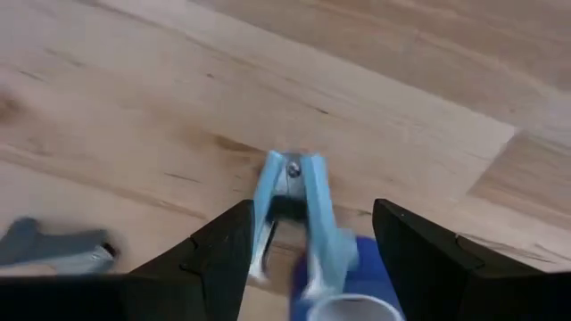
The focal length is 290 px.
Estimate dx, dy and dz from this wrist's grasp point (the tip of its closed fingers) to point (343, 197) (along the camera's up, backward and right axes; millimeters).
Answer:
(2, -25, 14)

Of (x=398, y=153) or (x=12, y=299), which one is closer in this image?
(x=12, y=299)

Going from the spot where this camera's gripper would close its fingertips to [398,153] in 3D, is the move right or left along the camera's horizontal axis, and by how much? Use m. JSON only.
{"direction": "right", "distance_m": 0.035}

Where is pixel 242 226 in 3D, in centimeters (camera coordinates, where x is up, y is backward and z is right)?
(-1.9, -8.5, -1.4)

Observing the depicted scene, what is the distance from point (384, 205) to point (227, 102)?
0.232 feet

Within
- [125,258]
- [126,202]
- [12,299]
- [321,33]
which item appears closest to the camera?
[12,299]

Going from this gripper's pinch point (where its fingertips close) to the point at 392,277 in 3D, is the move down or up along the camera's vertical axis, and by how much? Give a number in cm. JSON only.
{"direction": "down", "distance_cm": 1.9}

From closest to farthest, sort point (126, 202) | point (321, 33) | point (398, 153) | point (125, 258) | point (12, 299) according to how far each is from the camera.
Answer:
point (12, 299) < point (321, 33) < point (398, 153) < point (126, 202) < point (125, 258)

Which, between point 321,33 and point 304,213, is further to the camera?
point 304,213

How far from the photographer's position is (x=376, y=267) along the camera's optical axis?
0.134 metres

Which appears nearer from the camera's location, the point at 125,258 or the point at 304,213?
the point at 304,213

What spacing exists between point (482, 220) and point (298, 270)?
9.5cm

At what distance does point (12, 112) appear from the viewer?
4.91 inches

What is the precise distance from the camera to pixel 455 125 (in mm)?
112

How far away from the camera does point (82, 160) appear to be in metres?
0.135

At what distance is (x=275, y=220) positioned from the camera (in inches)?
5.52

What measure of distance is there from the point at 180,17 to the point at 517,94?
12.5 centimetres

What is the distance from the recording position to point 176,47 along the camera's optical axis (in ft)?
0.346

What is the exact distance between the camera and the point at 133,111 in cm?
12.0

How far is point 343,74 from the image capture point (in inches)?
4.16

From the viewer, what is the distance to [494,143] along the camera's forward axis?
0.376 feet

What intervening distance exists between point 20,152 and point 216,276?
136 mm

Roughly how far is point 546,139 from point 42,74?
0.203 metres

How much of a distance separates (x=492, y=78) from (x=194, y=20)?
0.108m

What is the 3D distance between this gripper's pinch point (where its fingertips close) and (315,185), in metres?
0.015

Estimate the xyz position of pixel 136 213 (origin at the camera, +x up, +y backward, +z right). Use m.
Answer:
(-0.028, -0.150, -0.081)

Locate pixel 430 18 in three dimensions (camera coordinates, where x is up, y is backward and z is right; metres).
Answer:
(0.047, -0.094, 0.046)
